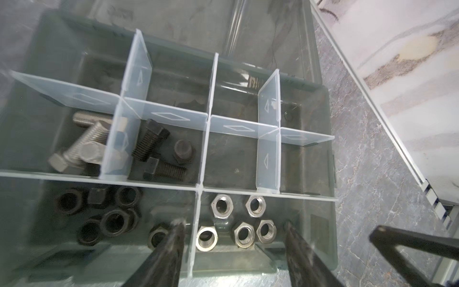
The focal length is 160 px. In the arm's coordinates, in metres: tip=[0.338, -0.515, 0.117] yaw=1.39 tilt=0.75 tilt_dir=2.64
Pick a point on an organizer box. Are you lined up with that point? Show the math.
Organizer box: at (331, 159)
Spot straight below the gripper: (209, 210)
Error right in the image ≈ 0.135 m
Error up in the image ≈ 0.053 m
Image right, in the arm's axes = (cos(yaw), sin(yaw)) = (cos(1.39), sin(1.39)) = (0.180, 0.984)
Image up, in the arm's axes = (-sin(yaw), cos(yaw)) = (-0.984, 0.180)
Move = error right · image right + error up · image up = 0.135 · (0.180, 0.984) + 0.053 · (-0.984, 0.180) = (-0.028, 0.142) m
New position = tip + move = (0.338, -0.515) + (-0.028, 0.142) = (0.310, -0.373) m
Distance to move = √((-0.028)² + 0.142²) = 0.145 m
Lined up (within 0.02 m)? 0.145 ≥ 0.02, so no
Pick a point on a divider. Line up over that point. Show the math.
Divider: at (195, 223)
Spot straight below the gripper: (209, 210)
Error right in the image ≈ -0.019 m
Error up in the image ≈ -0.001 m
Image right, in the arm's axes = (cos(yaw), sin(yaw)) = (cos(1.39), sin(1.39)) = (0.180, 0.984)
Image up, in the arm's axes = (-sin(yaw), cos(yaw)) = (-0.984, 0.180)
Move = error right · image right + error up · image up = -0.019 · (0.180, 0.984) + (-0.001) · (-0.984, 0.180) = (-0.002, -0.019) m
New position = tip + move = (0.338, -0.515) + (-0.002, -0.019) = (0.336, -0.534) m
Distance to move = √((-0.002)² + (-0.019)²) = 0.019 m
Lined up to begin with (within 0.02 m)? 0.019 < 0.02, so yes
